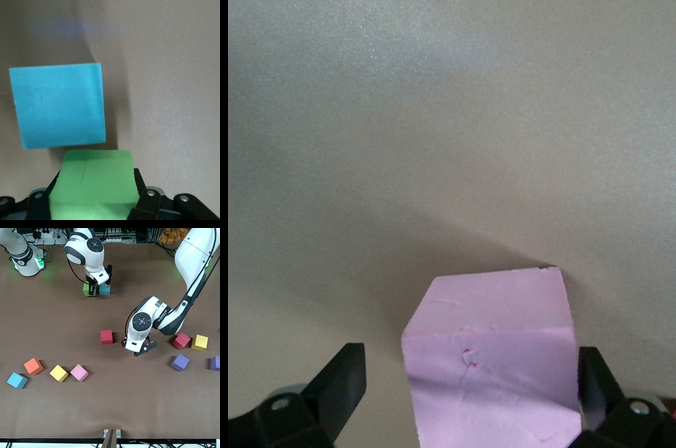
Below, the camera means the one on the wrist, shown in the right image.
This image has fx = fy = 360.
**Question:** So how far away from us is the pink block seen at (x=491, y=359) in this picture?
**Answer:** About 0.127 m from the camera.

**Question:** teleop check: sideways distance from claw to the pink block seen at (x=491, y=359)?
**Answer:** 0.009 m right, roughly.

